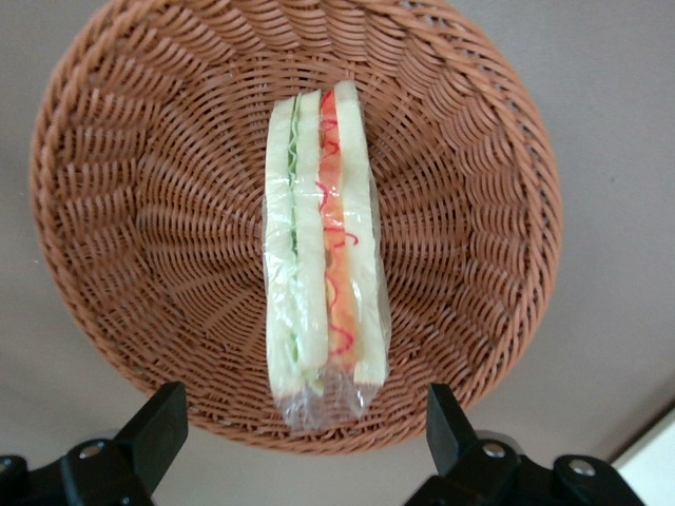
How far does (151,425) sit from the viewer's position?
120 mm

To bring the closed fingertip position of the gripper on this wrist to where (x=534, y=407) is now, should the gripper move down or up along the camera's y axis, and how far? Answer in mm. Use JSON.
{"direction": "down", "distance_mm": 63}

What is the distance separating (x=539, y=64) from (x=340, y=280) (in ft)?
0.546

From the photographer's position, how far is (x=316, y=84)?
231 millimetres

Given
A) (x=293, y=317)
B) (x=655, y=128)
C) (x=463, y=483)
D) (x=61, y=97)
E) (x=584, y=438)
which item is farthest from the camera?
(x=584, y=438)

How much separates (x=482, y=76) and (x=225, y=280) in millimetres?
201

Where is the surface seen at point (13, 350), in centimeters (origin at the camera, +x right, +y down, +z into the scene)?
(-27.0, 7.6, 33.6)

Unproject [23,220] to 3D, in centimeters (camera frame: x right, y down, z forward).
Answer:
(-22.4, -2.7, 28.8)

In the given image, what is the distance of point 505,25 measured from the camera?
21.7cm

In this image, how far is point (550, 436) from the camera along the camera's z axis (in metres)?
0.325

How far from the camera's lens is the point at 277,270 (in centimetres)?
17.8

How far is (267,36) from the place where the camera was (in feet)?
0.711

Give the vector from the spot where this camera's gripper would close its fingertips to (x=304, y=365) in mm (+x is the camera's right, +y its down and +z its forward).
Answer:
(-3, -8, 7)

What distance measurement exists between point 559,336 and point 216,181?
0.257 metres

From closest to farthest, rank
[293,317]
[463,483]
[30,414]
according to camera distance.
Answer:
[463,483] → [293,317] → [30,414]

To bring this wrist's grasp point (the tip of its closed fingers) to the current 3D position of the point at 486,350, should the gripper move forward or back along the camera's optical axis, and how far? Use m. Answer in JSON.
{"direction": "forward", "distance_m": 0.079}

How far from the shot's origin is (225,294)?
28.8 centimetres

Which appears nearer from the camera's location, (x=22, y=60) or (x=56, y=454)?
(x=22, y=60)

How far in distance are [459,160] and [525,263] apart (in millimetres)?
69

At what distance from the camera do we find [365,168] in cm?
18.7

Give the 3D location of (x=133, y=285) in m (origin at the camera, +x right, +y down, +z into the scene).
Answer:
(-0.143, 0.018, 0.281)

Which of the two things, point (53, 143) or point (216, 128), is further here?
point (216, 128)

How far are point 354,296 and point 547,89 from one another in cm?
16.5

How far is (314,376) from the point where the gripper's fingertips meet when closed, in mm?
9

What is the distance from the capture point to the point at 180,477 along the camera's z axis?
1.248ft

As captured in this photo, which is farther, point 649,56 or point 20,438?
point 20,438

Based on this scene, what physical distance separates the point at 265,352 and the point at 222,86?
0.184 m
